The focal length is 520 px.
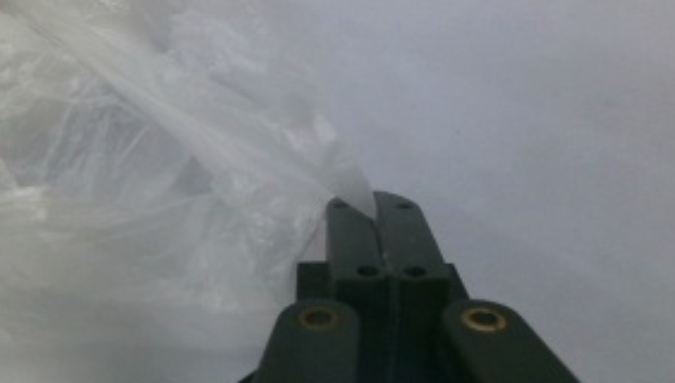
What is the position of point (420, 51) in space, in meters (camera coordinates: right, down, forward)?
(0.023, -0.040, 0.150)

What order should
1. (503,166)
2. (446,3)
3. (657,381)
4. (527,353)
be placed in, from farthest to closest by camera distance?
1. (446,3)
2. (503,166)
3. (657,381)
4. (527,353)

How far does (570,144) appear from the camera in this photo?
0.130 meters

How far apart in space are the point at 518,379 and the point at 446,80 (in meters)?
0.100

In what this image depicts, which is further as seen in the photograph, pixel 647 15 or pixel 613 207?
pixel 647 15

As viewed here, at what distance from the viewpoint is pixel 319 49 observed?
0.498 feet

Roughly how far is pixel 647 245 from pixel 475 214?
0.037 metres

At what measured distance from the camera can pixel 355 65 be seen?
150mm

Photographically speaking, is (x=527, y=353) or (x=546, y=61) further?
(x=546, y=61)

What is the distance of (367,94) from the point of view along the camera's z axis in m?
0.144

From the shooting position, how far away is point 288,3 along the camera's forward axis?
0.541 feet

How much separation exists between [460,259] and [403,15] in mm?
79

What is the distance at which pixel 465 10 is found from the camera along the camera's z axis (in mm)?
156

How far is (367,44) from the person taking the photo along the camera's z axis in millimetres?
154

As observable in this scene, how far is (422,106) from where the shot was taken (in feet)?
0.461

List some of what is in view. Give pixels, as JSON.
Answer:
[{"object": "plastic bag", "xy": [41, 178]}]

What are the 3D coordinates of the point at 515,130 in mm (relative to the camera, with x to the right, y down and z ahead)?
(45, -15, 134)

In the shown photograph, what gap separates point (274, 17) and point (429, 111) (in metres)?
0.059
